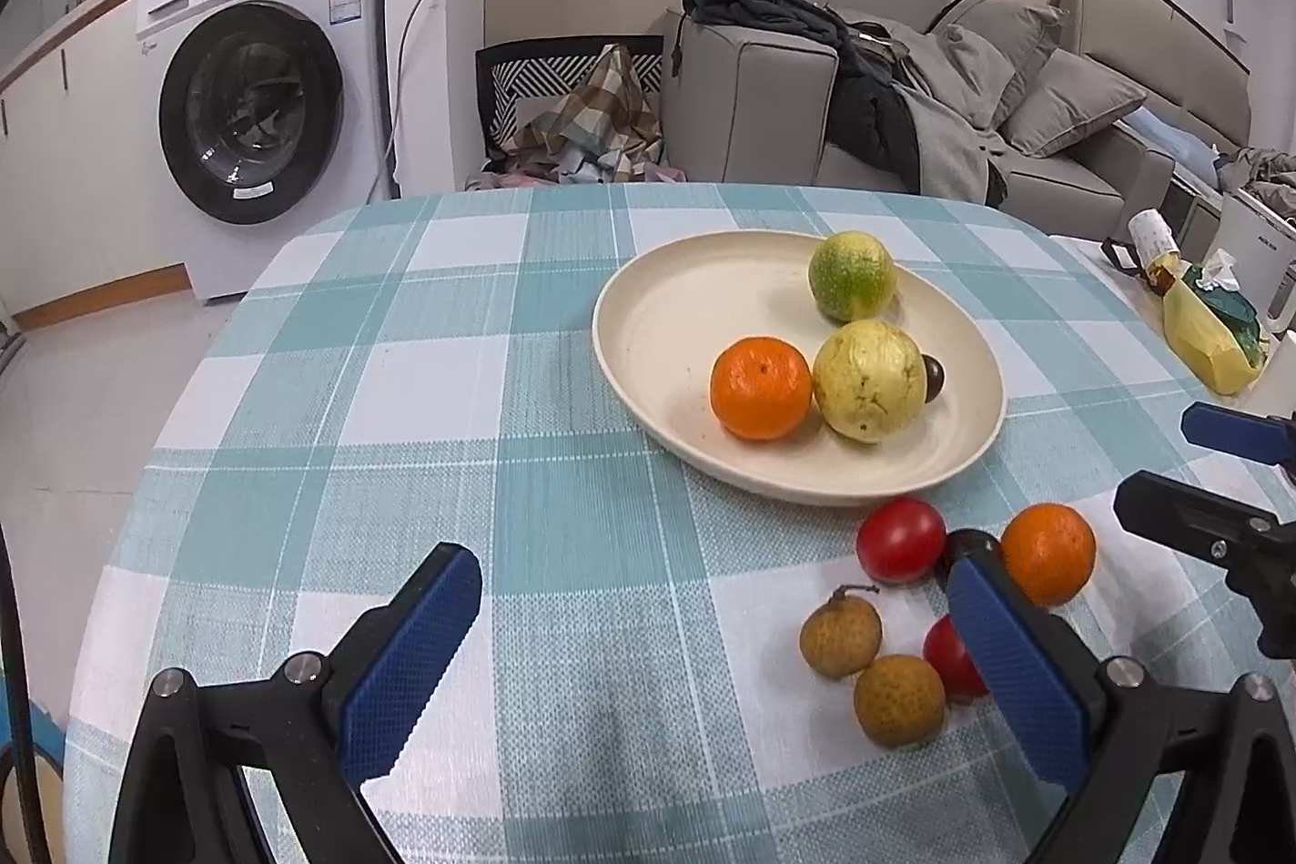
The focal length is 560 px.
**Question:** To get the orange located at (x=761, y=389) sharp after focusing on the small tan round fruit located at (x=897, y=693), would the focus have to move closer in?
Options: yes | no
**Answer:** no

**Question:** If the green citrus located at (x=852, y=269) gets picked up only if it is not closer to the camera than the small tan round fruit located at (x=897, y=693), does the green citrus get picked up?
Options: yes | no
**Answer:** yes

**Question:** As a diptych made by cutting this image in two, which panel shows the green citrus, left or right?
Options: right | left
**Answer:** right

